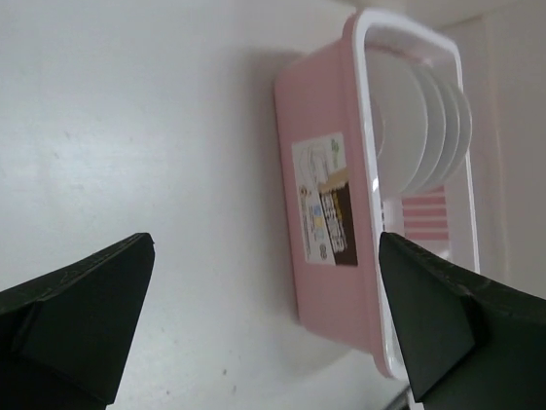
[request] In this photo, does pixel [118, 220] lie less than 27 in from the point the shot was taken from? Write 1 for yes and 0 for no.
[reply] 1
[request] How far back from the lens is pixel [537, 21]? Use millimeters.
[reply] 681 mm
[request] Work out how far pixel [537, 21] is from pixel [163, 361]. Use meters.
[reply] 0.829 m
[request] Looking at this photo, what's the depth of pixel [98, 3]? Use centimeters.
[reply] 34.0 cm
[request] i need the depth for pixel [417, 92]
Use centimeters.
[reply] 38.4 cm
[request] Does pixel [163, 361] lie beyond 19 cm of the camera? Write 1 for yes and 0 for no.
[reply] 1
